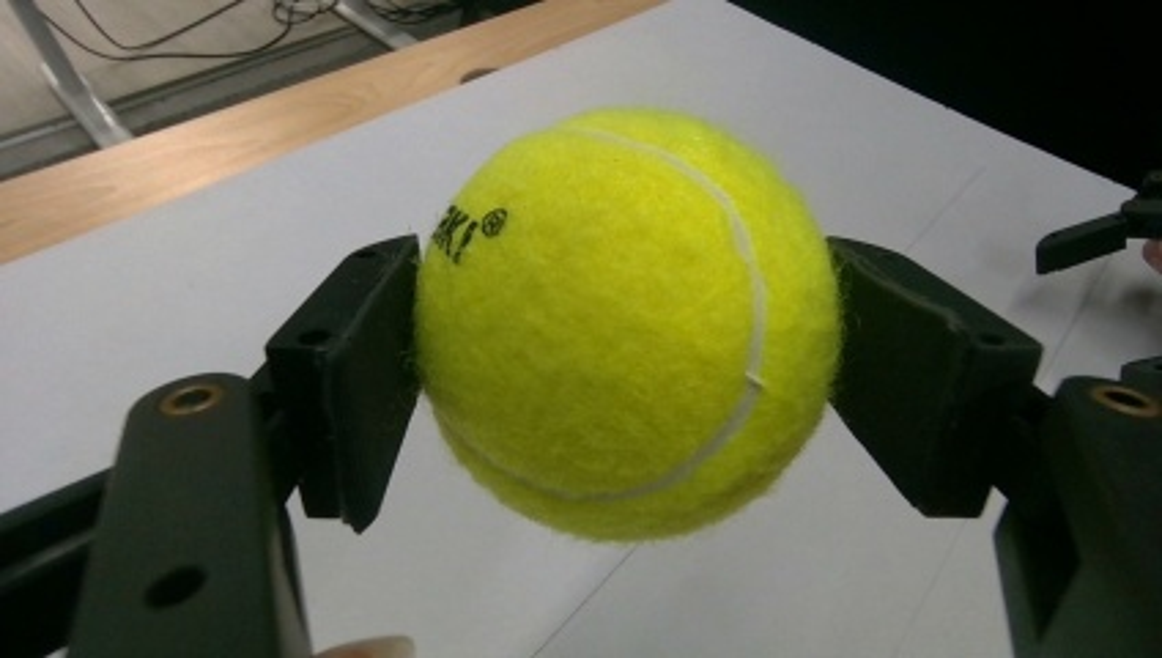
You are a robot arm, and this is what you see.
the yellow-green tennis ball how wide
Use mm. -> Roughly 53 mm
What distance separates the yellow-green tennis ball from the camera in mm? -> Roughly 62 mm
